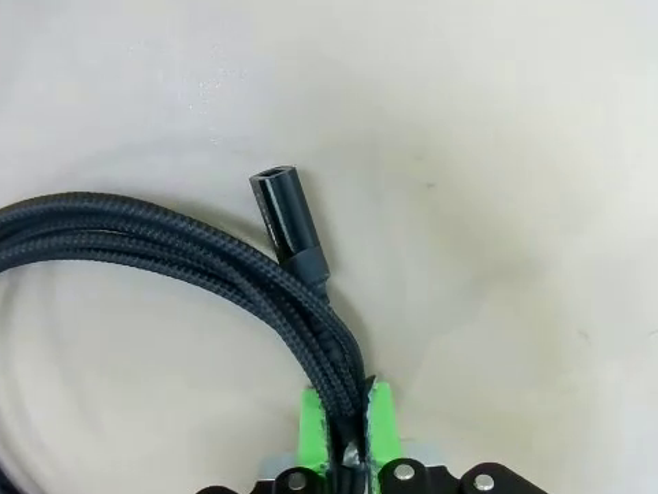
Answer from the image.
Question: Planning a pinch grasp on the chunky black plug: how wide is it (inches)? Number only.
Answer: 0.5

Question: Whats the length of the chunky black plug
Answer in inches. Number only.
Answer: 1.3

Question: What's the distance from my viewpoint to the chunky black plug (inches)? Number only.
Answer: 5.1

